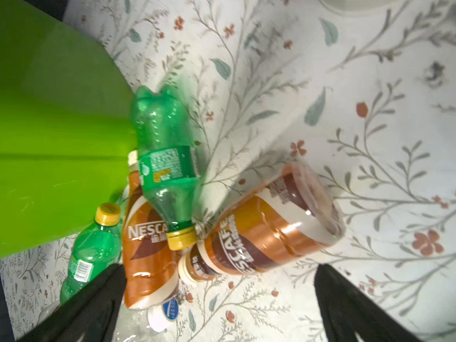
For a person facing the camera, which one is on their left, the green bottle at 167,161 or the brown coffee bottle at 272,231?
the brown coffee bottle
Rotate the picture so its left edge becomes the top. Is the green bottle at 167,161 now below or above the brown coffee bottle at 272,231?
above
A robot reported the brown coffee bottle at 272,231 as the less distant object compared with the green bottle at 167,161. Was that report accurate?
yes
